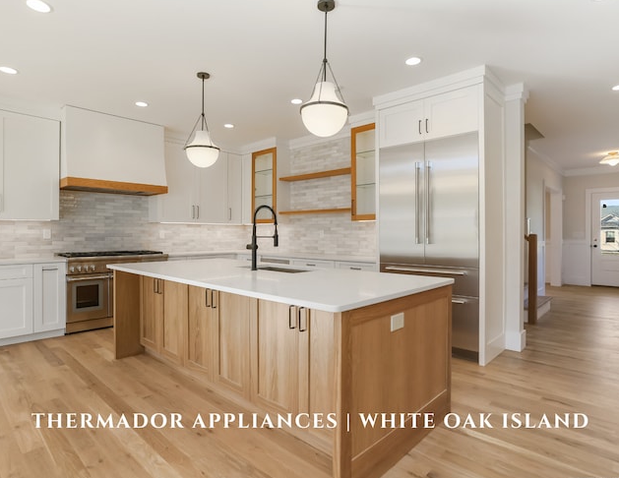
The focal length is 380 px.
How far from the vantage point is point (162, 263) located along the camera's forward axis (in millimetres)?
3429

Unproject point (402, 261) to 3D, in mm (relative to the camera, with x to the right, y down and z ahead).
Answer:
(923, 219, 3707)

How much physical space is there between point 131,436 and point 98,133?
353cm

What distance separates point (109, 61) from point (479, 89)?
3.09 m

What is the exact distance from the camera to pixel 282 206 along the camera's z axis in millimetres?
5697

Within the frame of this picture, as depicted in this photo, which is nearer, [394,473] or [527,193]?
[394,473]

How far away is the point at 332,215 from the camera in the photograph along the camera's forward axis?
17.7 feet

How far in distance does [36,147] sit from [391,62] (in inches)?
151

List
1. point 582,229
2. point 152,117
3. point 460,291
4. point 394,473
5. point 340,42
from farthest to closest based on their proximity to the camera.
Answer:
point 582,229 → point 152,117 → point 460,291 → point 340,42 → point 394,473

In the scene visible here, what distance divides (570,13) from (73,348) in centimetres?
489

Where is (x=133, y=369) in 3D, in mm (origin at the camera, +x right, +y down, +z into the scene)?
(-1474, 1091, 3139)

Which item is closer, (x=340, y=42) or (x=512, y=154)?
(x=340, y=42)

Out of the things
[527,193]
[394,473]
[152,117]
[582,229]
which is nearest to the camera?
[394,473]

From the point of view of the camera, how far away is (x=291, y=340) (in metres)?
1.93

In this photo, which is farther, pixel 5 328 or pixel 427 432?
pixel 5 328

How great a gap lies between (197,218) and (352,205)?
2.46 meters

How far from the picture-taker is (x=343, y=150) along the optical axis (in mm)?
5151

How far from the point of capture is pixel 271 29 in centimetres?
259

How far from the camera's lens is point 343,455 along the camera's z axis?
161 cm

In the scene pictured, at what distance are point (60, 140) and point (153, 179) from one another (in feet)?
3.43

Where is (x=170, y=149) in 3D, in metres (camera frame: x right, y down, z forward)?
(-1.96, -1.27, 5.31)

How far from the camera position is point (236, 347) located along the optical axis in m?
2.28

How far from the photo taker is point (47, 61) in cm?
308
